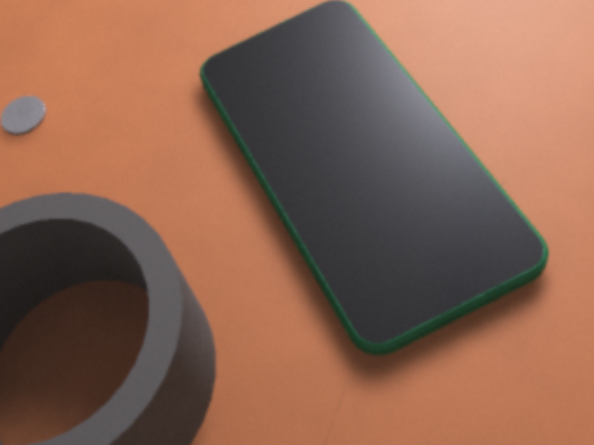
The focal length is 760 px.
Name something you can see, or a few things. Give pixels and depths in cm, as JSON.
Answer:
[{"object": "coin", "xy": [23, 115], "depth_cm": 33.6}, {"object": "phone", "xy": [370, 178], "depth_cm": 28.8}]

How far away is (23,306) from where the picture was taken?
282 mm

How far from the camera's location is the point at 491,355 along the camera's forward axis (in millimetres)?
257

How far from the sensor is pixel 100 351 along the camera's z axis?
27.4cm

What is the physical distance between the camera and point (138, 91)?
0.34 m

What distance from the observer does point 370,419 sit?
25.1 cm

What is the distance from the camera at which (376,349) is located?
0.26 m

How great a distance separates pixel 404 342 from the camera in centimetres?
25.7
